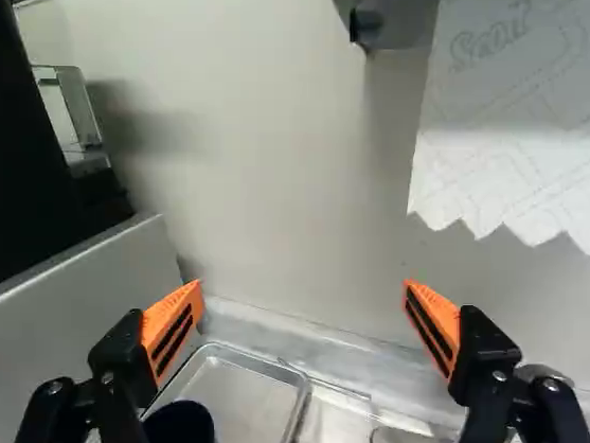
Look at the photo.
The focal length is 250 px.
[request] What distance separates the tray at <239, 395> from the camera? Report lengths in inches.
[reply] approx. 17.5 in
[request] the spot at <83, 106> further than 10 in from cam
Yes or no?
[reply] yes
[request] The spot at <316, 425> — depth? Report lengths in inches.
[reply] approx. 15.8 in
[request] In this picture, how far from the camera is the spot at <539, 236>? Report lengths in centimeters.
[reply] approx. 11.0 cm
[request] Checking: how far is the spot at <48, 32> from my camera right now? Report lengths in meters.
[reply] approx. 0.412 m
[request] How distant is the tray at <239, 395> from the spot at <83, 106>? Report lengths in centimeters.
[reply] approx. 50.0 cm
